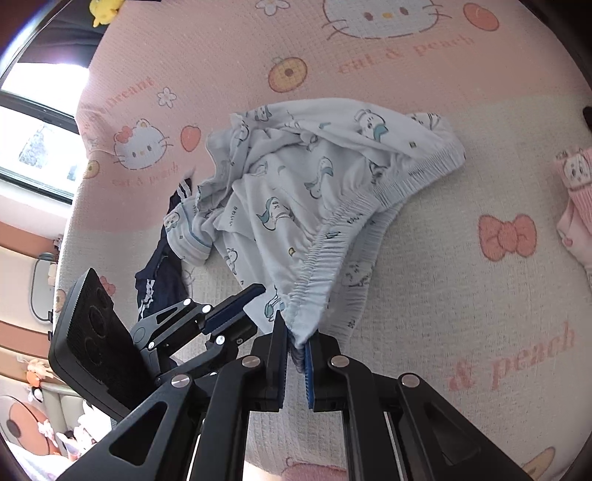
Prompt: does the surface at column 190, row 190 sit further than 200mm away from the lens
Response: yep

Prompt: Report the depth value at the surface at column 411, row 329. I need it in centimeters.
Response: About 14.2cm from the camera.

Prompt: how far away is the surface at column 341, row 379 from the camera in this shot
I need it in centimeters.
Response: 7.2cm.

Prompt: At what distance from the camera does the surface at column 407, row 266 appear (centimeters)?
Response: The surface at column 407, row 266 sits about 15.5cm away.

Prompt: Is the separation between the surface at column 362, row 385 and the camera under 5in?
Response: yep

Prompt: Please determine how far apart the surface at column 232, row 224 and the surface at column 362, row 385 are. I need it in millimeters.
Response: Around 188mm, point to point.

